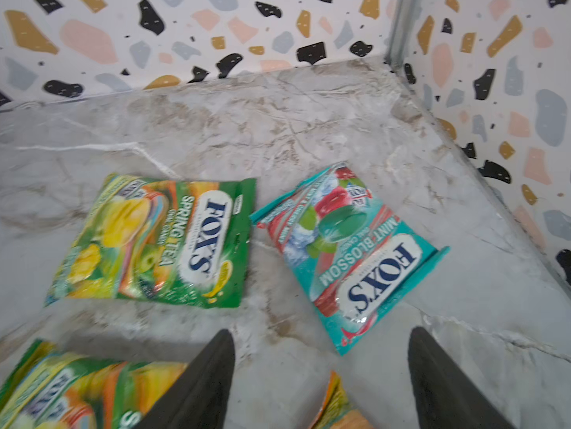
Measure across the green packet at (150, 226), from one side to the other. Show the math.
True span ≈ 11.8 cm
Opposite edges: (148, 300), (152, 179)
Span in pixels = √((152 − 148)² + (300 − 179)²) = 121 px
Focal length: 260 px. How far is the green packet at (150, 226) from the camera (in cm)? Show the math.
Distance = focal length × true span / span in pixels = 260 × 11.8 / 121 = 25.4 cm
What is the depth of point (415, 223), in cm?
30.0
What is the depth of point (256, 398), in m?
0.207
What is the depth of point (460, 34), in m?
0.394
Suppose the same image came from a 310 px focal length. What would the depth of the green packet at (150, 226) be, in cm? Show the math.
Distance = focal length × true span / span in pixels = 310 × 11.8 / 121 = 30.2 cm
